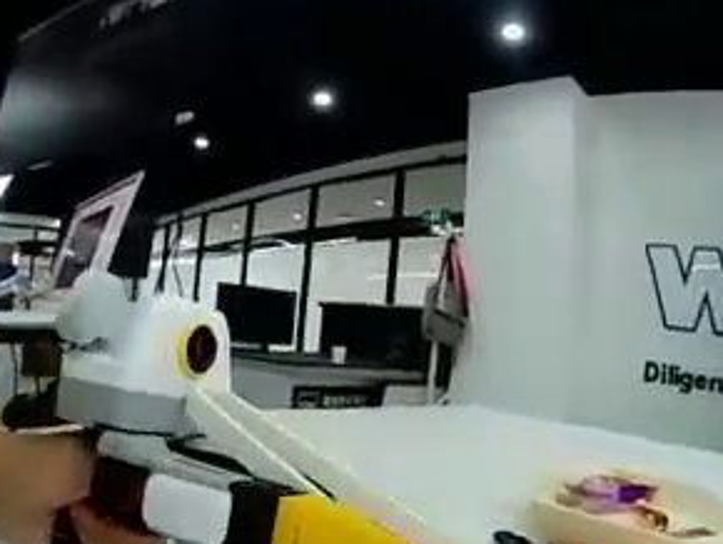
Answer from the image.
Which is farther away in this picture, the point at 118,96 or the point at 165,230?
the point at 165,230
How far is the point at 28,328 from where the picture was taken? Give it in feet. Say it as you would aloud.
two feet
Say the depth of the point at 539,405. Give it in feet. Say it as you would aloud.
eight feet
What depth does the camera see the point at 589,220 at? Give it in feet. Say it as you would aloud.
nine feet
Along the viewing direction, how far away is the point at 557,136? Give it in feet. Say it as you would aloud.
nine feet
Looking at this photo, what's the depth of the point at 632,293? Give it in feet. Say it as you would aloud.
eight feet
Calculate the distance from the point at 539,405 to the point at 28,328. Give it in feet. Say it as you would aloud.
eight feet
